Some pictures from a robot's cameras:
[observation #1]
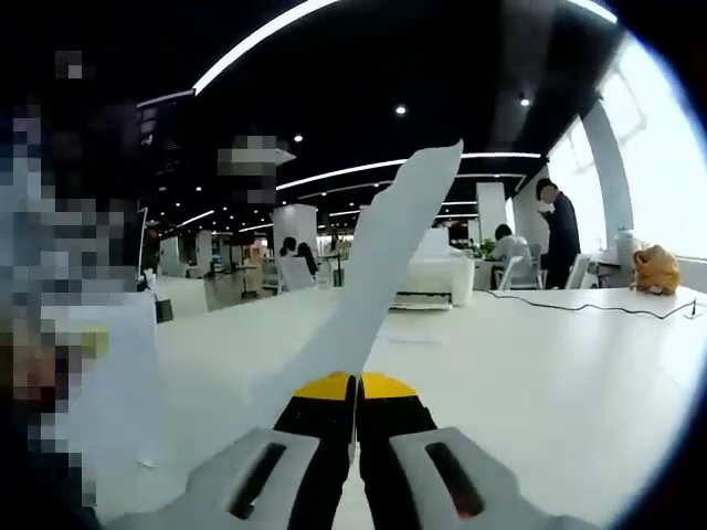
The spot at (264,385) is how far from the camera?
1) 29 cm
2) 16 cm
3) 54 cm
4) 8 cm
1) 29 cm
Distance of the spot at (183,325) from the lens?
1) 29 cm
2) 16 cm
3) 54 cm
3) 54 cm
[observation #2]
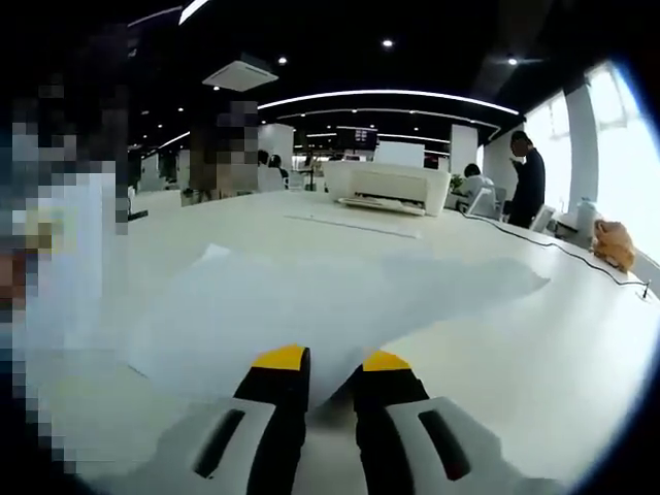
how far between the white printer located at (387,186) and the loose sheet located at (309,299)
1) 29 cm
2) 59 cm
2) 59 cm
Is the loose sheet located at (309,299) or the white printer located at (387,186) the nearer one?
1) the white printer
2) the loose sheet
2) the loose sheet
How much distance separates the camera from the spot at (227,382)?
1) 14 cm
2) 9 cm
2) 9 cm
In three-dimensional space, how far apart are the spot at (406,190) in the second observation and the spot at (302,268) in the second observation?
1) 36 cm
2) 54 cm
2) 54 cm
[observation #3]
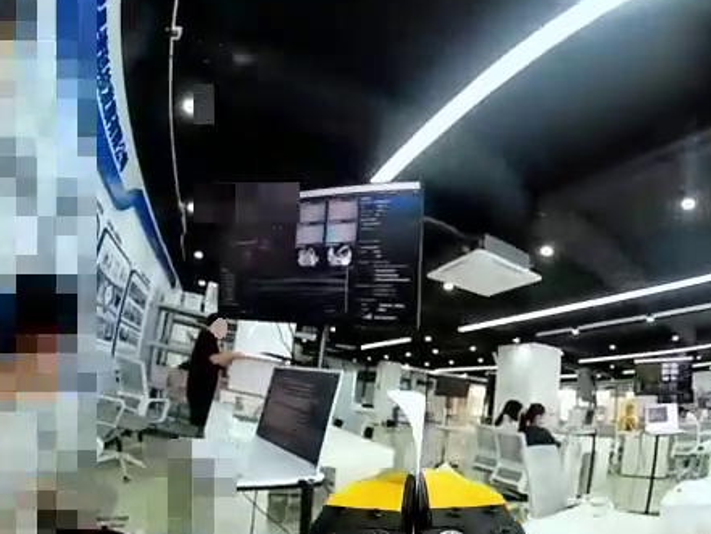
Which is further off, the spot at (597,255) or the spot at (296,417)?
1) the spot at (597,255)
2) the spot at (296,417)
1) the spot at (597,255)
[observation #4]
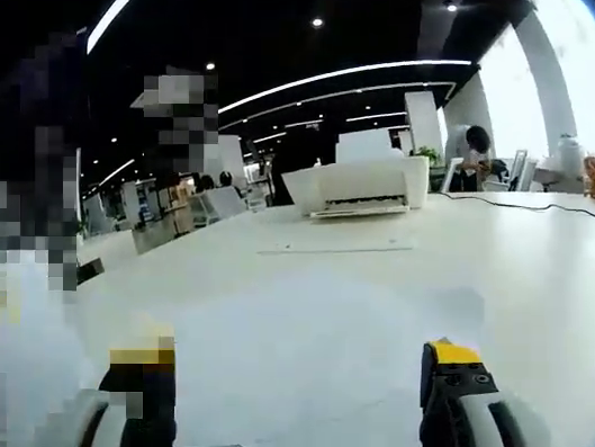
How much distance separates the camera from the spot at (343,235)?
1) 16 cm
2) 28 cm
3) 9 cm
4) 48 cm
4) 48 cm
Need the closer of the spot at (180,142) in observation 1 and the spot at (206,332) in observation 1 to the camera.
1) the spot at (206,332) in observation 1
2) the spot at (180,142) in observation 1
1) the spot at (206,332) in observation 1
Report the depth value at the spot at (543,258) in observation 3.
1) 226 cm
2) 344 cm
2) 344 cm
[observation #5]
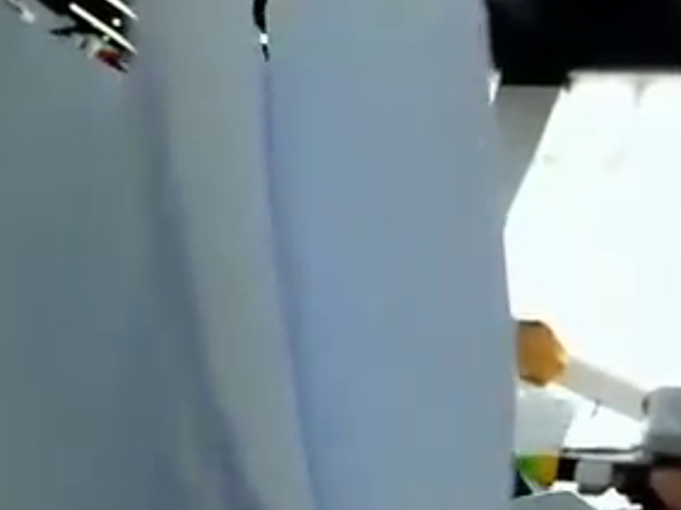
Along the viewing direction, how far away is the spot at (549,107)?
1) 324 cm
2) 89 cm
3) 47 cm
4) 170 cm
1) 324 cm
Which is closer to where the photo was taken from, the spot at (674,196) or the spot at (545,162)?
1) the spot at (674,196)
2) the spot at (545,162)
1) the spot at (674,196)
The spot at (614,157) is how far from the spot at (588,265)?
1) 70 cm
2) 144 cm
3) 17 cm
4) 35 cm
1) 70 cm
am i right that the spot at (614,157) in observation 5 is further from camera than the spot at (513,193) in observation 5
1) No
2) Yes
1) No
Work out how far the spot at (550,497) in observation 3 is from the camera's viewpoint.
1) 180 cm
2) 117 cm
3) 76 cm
2) 117 cm
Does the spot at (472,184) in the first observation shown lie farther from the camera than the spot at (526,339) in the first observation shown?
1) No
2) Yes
2) Yes
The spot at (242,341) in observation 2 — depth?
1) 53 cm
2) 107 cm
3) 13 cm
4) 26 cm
3) 13 cm
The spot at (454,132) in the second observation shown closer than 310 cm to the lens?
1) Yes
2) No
2) No
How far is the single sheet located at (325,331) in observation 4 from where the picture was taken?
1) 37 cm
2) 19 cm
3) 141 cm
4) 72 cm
2) 19 cm
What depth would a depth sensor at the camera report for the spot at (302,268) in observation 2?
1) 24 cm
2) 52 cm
1) 24 cm
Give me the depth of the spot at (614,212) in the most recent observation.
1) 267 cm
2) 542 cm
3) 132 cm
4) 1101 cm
1) 267 cm
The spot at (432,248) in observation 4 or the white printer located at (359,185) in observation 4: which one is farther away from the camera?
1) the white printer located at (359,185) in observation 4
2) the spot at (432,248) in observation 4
1) the white printer located at (359,185) in observation 4
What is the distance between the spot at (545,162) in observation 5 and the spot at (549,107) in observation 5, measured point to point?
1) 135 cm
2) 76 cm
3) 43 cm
3) 43 cm
